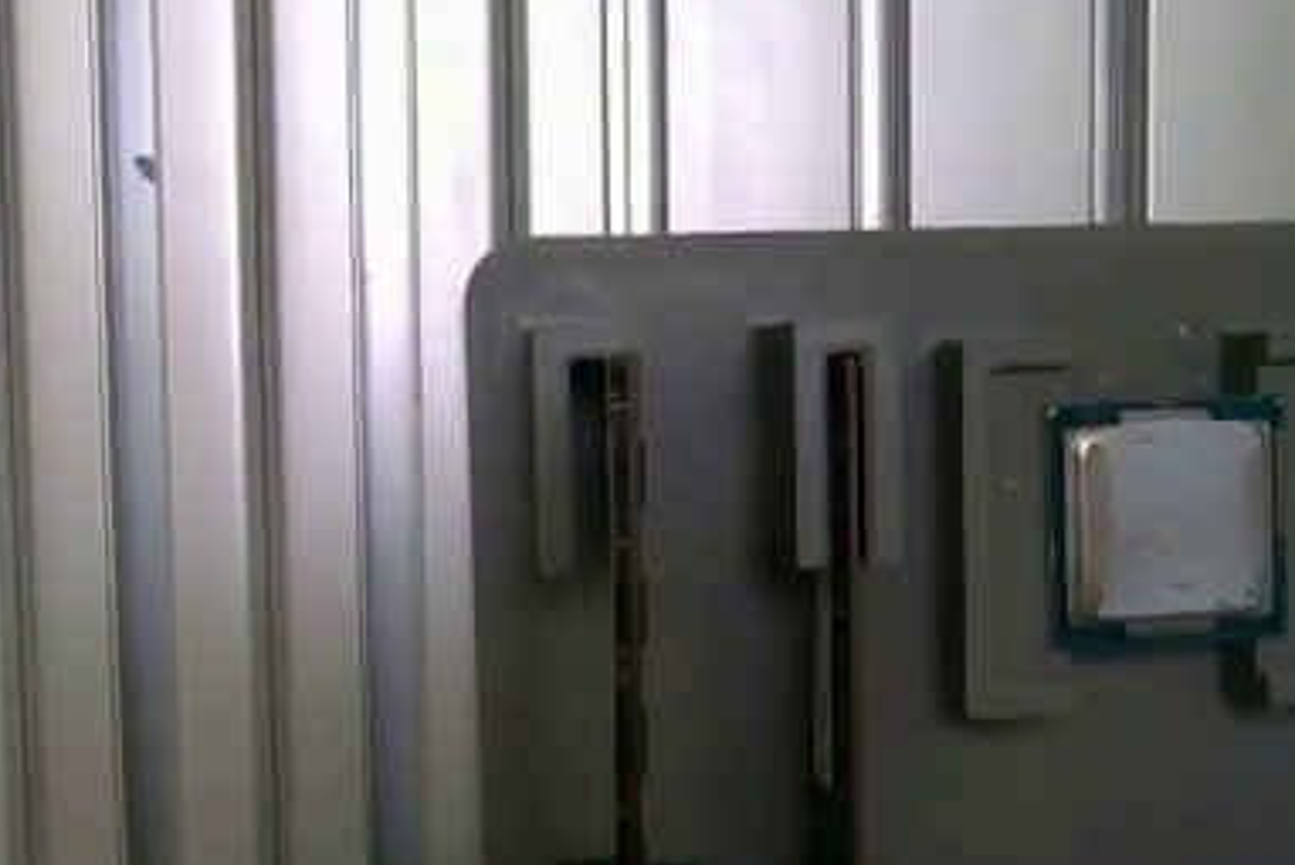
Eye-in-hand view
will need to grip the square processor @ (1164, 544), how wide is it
3.4 cm
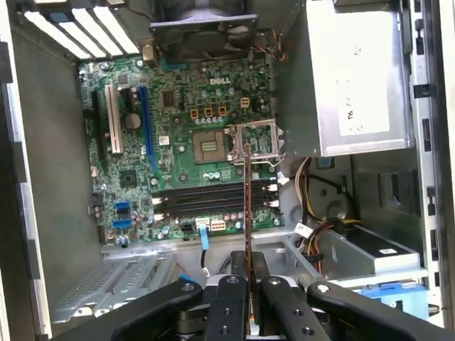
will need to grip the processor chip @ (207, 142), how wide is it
3.9 cm
